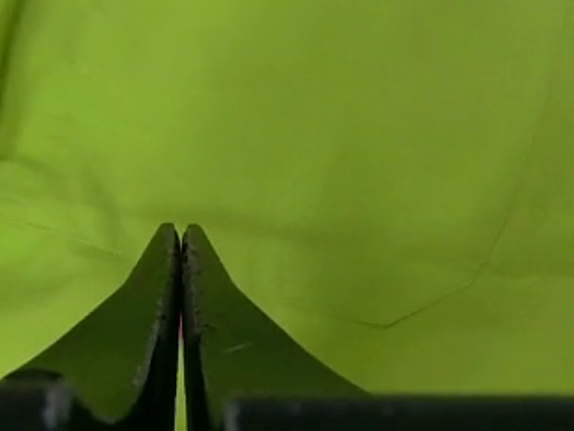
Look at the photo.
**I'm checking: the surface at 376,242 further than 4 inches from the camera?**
yep

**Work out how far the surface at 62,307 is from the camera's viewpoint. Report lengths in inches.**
8.8 inches.

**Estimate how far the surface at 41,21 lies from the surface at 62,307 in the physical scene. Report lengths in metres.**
I'd say 0.100 metres.

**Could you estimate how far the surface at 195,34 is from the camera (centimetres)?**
I'd say 23.6 centimetres.

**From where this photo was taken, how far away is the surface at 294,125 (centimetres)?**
It's roughly 23.2 centimetres from the lens.

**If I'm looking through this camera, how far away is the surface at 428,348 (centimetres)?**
Roughly 22.0 centimetres from the viewpoint.

